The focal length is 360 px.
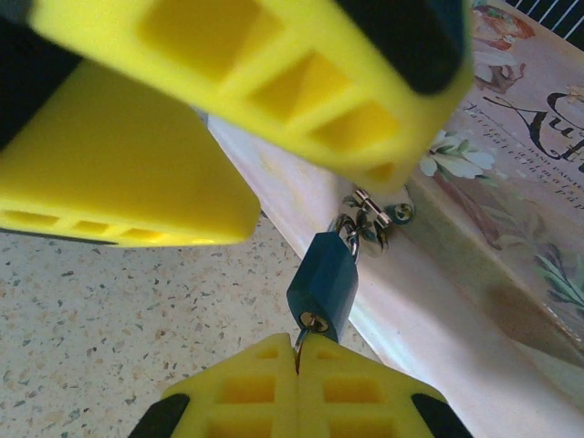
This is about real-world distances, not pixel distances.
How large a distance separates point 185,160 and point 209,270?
0.272 ft

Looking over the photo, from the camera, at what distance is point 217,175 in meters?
0.097

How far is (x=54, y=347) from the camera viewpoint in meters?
0.132

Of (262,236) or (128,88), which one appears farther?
(262,236)

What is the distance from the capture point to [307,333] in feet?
0.304

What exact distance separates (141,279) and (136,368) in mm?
37

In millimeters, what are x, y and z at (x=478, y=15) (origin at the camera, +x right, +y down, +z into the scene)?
(99, -112, 190)

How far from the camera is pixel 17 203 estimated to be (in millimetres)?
65

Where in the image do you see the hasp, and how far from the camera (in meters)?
(370,213), 0.113 meters

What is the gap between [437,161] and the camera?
0.362 ft

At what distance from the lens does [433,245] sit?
0.336 ft

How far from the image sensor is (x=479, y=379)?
108mm

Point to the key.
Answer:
(297, 345)

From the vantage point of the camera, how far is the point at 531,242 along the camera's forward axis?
0.328 ft

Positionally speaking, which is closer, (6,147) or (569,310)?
(6,147)

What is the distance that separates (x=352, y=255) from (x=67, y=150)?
78mm

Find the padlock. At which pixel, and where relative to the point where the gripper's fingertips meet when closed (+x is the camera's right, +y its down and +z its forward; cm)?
(321, 284), offset (0.6, -1.8, 0.1)

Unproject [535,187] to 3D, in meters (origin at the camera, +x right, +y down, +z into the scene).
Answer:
(0.078, -0.011, 0.115)

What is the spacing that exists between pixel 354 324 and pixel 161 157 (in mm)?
115

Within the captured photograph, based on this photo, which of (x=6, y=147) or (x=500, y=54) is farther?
(x=500, y=54)
